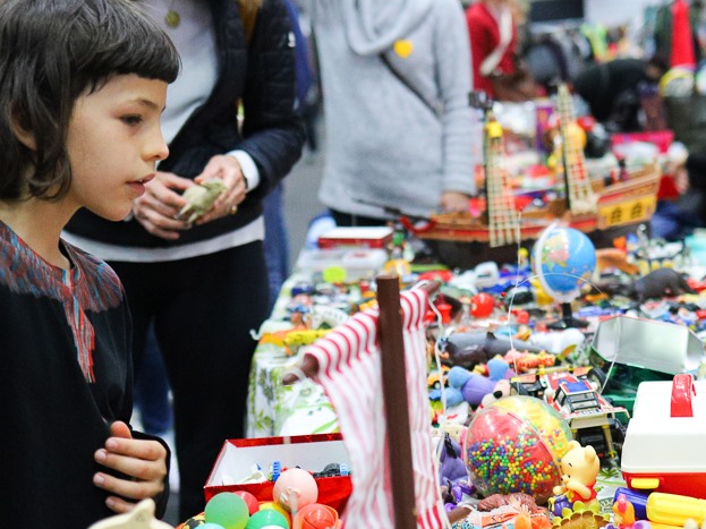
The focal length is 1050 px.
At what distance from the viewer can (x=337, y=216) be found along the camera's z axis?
341 cm

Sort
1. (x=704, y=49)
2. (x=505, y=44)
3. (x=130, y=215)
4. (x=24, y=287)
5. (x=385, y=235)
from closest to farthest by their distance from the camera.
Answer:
1. (x=24, y=287)
2. (x=130, y=215)
3. (x=385, y=235)
4. (x=505, y=44)
5. (x=704, y=49)

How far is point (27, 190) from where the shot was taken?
1.17m

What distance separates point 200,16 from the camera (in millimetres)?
2103

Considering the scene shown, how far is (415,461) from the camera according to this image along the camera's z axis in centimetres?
107

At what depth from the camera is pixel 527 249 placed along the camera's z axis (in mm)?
2876

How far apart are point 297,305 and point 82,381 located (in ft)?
4.56

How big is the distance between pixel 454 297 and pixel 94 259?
3.90ft

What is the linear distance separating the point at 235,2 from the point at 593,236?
1.40m

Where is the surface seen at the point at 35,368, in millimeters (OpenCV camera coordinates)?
(-328, 108, 1140)

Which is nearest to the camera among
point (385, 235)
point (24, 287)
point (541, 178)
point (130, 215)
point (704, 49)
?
point (24, 287)

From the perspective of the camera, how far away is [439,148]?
3201 millimetres

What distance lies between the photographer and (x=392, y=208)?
325 centimetres

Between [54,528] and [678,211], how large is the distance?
4.06m

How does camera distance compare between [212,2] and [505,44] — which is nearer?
[212,2]

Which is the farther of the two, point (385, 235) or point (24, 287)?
point (385, 235)

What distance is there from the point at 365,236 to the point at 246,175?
0.86 metres

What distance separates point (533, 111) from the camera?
219 inches

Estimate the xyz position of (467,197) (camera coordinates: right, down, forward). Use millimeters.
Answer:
(340, -198, 3092)

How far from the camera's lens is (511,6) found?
695 centimetres

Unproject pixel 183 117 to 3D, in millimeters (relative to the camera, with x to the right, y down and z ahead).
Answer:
(-331, -290, 2102)

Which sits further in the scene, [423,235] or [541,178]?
[541,178]

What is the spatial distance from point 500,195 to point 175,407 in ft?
3.72
